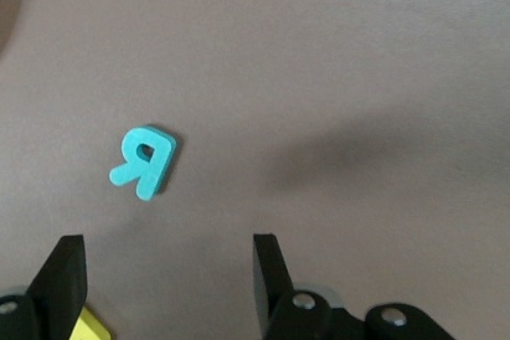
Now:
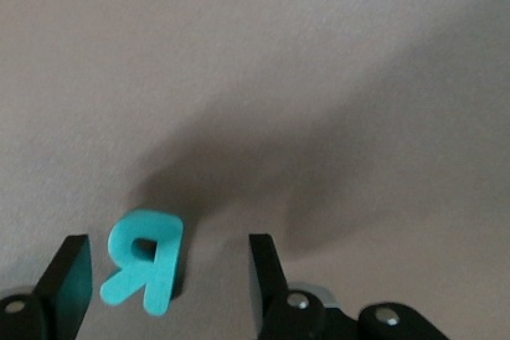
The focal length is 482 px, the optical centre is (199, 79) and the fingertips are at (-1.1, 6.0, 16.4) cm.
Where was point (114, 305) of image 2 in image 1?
[117, 186]
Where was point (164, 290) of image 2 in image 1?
[152, 184]
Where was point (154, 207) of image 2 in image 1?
[158, 126]
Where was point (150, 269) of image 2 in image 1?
[146, 167]
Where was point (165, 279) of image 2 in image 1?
[154, 177]
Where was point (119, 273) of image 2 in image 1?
[125, 164]
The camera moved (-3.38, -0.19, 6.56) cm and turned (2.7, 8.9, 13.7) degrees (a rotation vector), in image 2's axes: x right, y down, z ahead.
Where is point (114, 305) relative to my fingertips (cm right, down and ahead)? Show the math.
In image 1: (117, 186)
Lens distortion: small
Corrected for the turn = (117, 186) rotated by (-2.7, -8.9, -13.7) degrees = (69, 241)
Disparity in y = 241 − 305 = -64 px
Pixels from centre = 241 − 79 = 162 px
Depth = (focal length × move down − pixels from centre × move ahead) ÷ disparity = (482 × (-0.19) − 162 × 6.56) ÷ (-64) = (-91.58 − 1062.72) ÷ (-64) = -1154.3 ÷ (-64) = 18.0 cm
Right of the camera ≈ -3.2 cm
Down from the camera ≈ 8.6 cm
Offset = (right, down, depth) − fingertips = (-3.2, 8.6, 18.0) − (-1.1, 6.0, 16.4) = (-2.1, 2.6, 1.6) cm
Is that point where the fingertips would close? no
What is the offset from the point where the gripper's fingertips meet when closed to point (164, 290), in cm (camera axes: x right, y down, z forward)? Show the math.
In image 1: (152, 184)
Lens distortion: small
Corrected for the turn = (152, 184) rotated by (-2.7, -8.9, -13.7) degrees = (105, 228)
Disparity in y = 228 − 290 = -62 px
Pixels from centre = 228 − 79 = 149 px
Depth = (focal length × move down − pixels from centre × move ahead) ÷ disparity = (482 × (-0.19) − 149 × 6.56) ÷ (-62) = (-91.58 − 977.44) ÷ (-62) = -1069.02 ÷ (-62) = 17.2 cm
Right of the camera = (x − centre x) × depth ÷ focal length = (164 − 199) × 17.2 ÷ 482 = -1.2 cm
Down from the camera = (y − centre y) × depth ÷ focal length = (290 − 79) × 17.2 ÷ 482 = 7.5 cm
Offset = (right, down, depth) − fingertips = (-1.2, 7.5, 17.2) − (-1.1, 6.0, 16.4) = (-0.1, 1.5, 0.8) cm
Is that point where the fingertips would close? maybe
